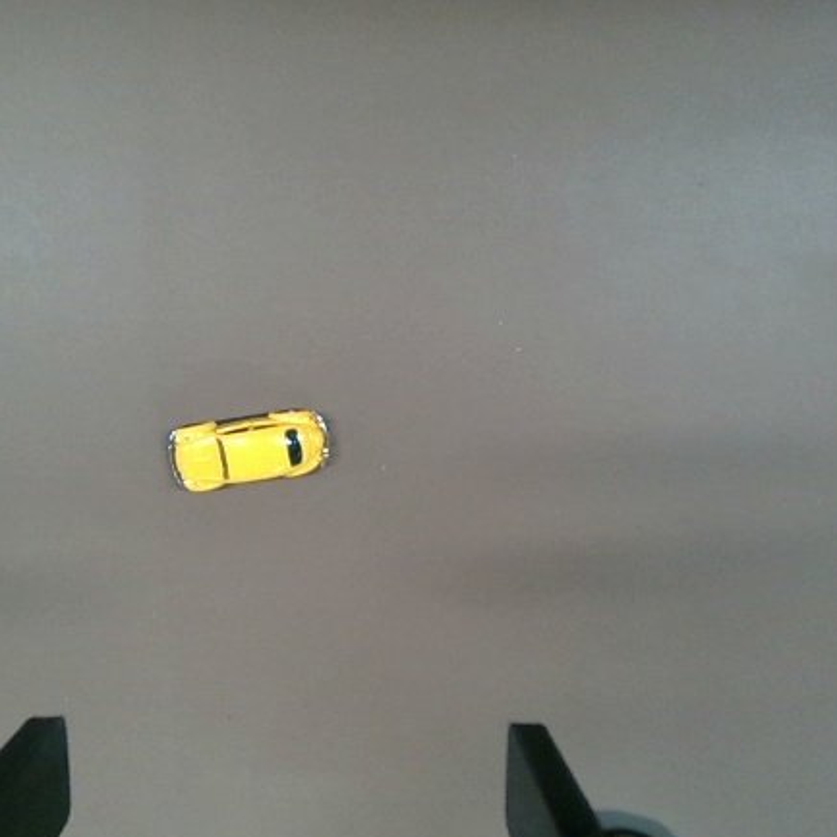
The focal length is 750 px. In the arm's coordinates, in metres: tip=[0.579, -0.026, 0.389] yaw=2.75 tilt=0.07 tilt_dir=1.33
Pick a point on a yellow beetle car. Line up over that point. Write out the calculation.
Yellow beetle car: pixel (285, 443)
Where the gripper would land: (316, 454)
Offset right in the image ≈ -0.021 m
Offset up in the image ≈ 0.010 m
Image right, in the arm's axes = (cos(yaw), sin(yaw)) = (cos(2.75), sin(2.75)) = (-0.924, 0.382)
Image up, in the arm's axes = (-sin(yaw), cos(yaw)) = (-0.382, -0.924)
Move = offset right × image right + offset up × image up = -0.021 × (-0.924, 0.382) + 0.010 × (-0.382, -0.924) = (0.016, -0.017) m
New position = tip + move = (0.579, -0.026) + (0.016, -0.017) = (0.595, -0.043) m
Length of the move = √(0.016² + (-0.017)²) = 0.023 m
Lined up before moving (within 0.02 m)? 0.023 ≥ 0.02, so no
